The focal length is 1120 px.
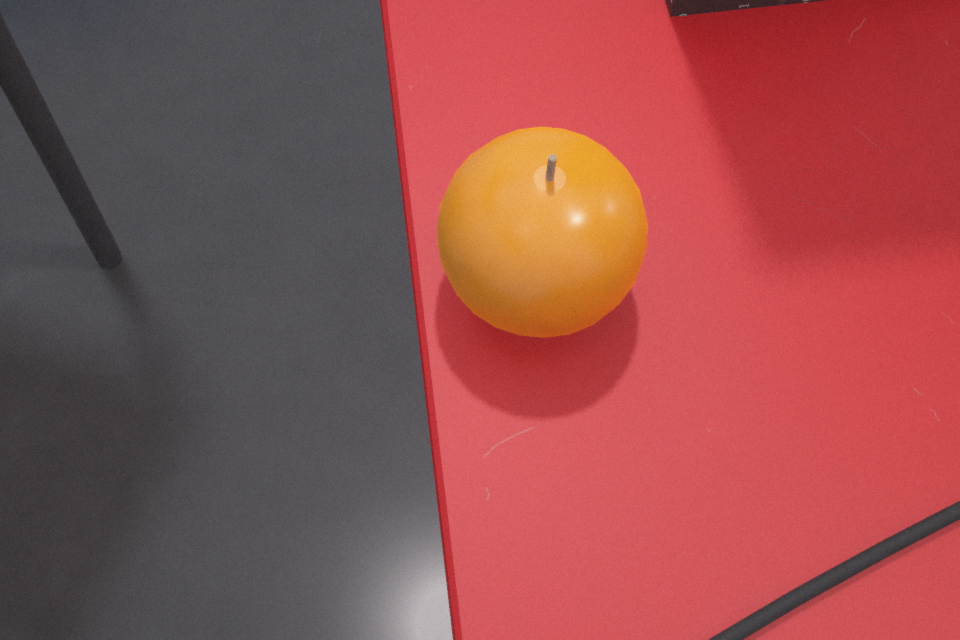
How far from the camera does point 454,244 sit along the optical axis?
0.335 metres

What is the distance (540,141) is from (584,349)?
0.073 meters

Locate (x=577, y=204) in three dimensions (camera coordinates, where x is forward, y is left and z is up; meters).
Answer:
(0.323, -0.028, 0.033)

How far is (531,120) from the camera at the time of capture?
410 mm

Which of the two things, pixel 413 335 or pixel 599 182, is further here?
pixel 413 335

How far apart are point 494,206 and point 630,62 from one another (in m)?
0.128

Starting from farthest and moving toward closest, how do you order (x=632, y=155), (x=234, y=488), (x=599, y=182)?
(x=234, y=488), (x=632, y=155), (x=599, y=182)

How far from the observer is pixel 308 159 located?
4.366 ft

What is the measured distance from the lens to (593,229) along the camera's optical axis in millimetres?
324

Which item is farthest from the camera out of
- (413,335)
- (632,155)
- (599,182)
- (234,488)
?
(413,335)

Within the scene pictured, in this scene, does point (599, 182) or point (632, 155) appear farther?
point (632, 155)

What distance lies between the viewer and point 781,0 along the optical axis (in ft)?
1.427

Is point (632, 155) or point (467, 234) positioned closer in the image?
point (467, 234)

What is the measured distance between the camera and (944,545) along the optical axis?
341 millimetres

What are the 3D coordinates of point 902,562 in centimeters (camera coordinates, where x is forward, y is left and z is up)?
(33.9, -12.7, -7.3)

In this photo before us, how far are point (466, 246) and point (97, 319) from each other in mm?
988

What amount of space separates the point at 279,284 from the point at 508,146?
0.947 m

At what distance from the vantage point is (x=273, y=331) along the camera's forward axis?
122.7 centimetres

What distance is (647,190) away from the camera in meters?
0.397

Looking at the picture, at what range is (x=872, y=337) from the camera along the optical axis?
37.3cm

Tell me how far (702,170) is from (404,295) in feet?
2.840

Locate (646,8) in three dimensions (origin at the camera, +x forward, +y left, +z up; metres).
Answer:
(0.436, -0.064, 0.121)

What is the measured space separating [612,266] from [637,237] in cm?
1.4
